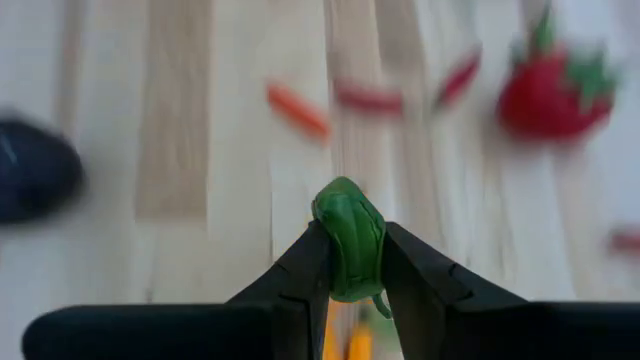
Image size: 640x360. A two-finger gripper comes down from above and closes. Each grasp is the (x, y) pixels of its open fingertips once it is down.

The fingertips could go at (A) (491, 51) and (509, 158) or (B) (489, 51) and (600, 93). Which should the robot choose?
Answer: B

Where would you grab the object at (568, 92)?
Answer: [[510, 51], [580, 155]]

